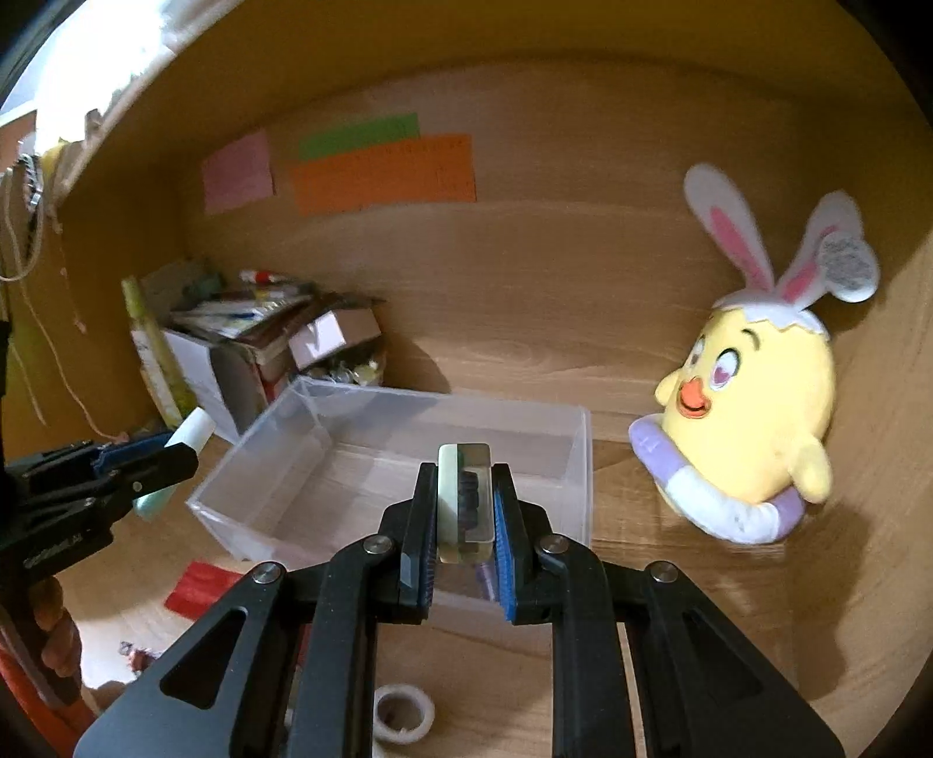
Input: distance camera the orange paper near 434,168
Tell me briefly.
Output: Approximately 279 mm.
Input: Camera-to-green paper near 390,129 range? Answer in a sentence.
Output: I'd say 264 mm.
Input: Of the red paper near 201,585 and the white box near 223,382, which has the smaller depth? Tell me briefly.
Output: Going with the red paper.
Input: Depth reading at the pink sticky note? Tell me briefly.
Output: Maybe 326 mm.
